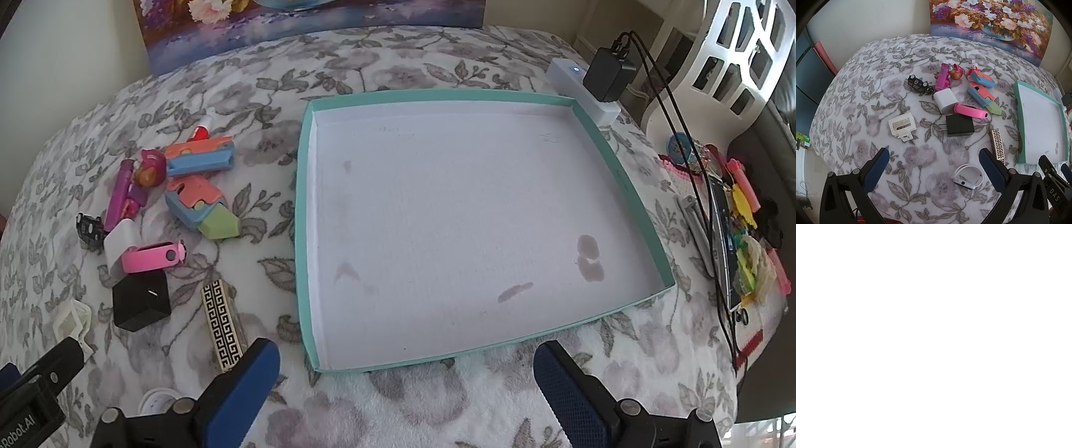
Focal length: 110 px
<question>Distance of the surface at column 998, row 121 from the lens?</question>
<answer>8.4 inches.</answer>
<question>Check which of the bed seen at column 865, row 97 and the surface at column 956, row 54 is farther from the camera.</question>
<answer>My answer is the surface at column 956, row 54.</answer>
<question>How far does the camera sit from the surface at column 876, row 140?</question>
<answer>8.5 inches or so.</answer>
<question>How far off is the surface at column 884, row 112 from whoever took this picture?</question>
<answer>About 9.6 inches from the camera.</answer>
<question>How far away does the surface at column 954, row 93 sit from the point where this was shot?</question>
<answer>9.9 inches or so.</answer>
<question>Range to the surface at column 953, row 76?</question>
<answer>9.6 inches, roughly.</answer>
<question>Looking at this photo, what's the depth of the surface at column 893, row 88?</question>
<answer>It's 10.8 inches away.</answer>
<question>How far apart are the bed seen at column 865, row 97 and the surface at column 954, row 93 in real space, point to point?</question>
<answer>approx 10.3 inches</answer>
